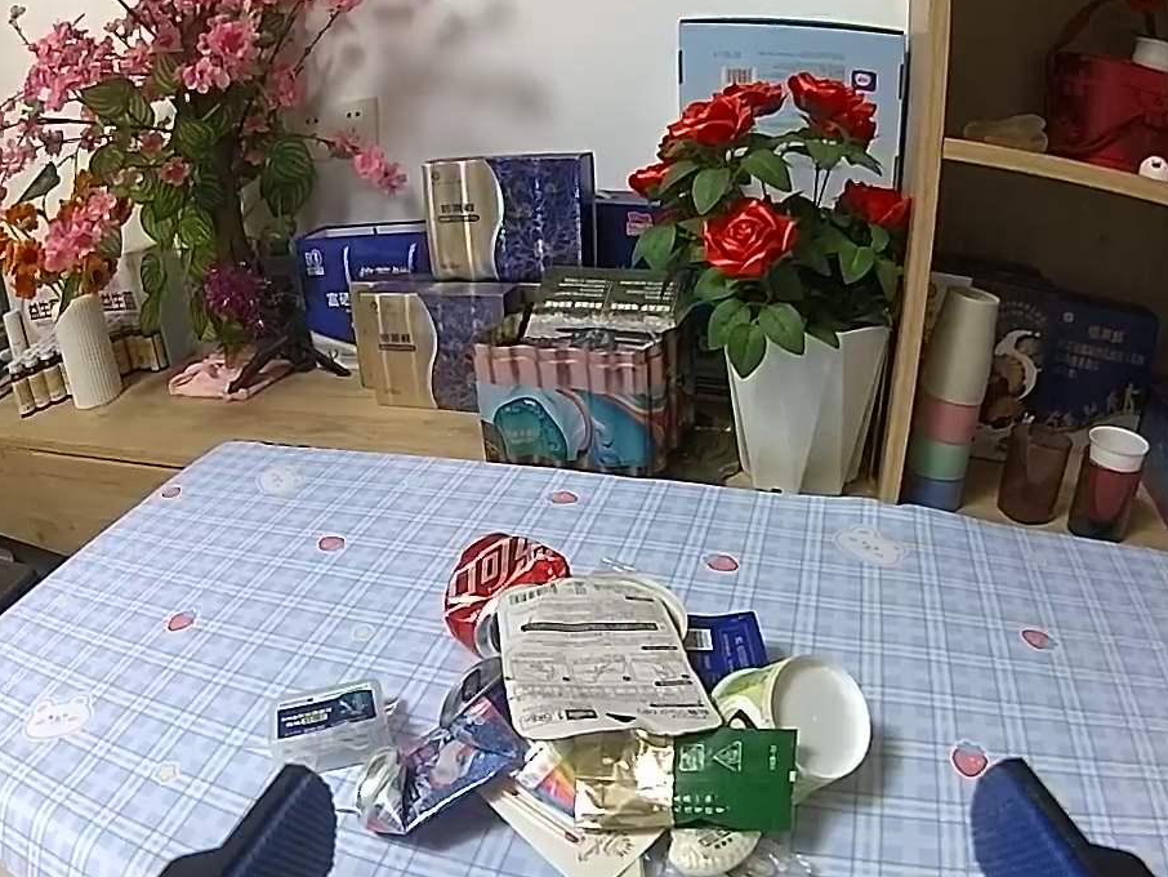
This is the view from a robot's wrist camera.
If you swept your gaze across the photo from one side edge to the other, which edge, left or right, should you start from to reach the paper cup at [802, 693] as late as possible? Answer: left
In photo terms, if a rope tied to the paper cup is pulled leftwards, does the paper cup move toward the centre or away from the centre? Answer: toward the centre
